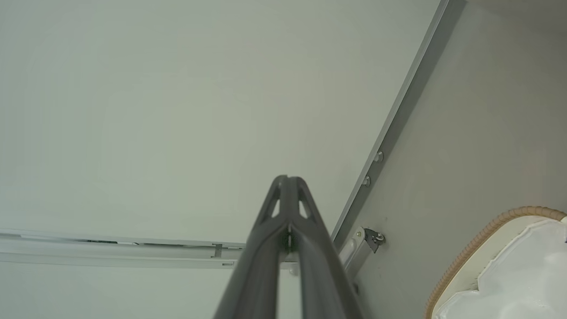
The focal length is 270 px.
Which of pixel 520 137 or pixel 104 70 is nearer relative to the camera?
pixel 520 137

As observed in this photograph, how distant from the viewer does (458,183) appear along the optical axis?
0.525 metres

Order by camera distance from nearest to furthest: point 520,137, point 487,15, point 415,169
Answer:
point 520,137 < point 487,15 < point 415,169

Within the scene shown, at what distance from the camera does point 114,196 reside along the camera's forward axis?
697mm

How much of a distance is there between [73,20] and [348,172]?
70.6cm

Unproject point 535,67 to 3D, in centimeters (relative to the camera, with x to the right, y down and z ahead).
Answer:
(40.1, -14.6, 40.5)

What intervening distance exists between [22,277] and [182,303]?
1.376 feet

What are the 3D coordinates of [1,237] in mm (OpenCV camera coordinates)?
(-747, 206, 650)

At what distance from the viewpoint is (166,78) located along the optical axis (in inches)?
21.85

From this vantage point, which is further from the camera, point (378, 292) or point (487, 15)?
point (378, 292)

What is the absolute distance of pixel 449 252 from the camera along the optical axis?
52.5cm

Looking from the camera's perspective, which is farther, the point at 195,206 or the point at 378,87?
the point at 195,206

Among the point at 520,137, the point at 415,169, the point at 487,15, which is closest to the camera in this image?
the point at 520,137

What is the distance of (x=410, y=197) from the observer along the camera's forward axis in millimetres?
655

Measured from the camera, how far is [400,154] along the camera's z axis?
0.718m

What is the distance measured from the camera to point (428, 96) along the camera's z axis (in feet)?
2.095

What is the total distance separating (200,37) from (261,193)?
0.425 metres

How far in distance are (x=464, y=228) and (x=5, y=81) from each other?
0.962m

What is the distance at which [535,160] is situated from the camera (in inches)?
15.45

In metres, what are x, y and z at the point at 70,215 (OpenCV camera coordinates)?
(-0.591, 0.156, 0.706)

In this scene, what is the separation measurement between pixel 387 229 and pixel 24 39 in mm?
927

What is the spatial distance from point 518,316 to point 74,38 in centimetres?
86.4

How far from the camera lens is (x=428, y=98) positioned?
0.637m
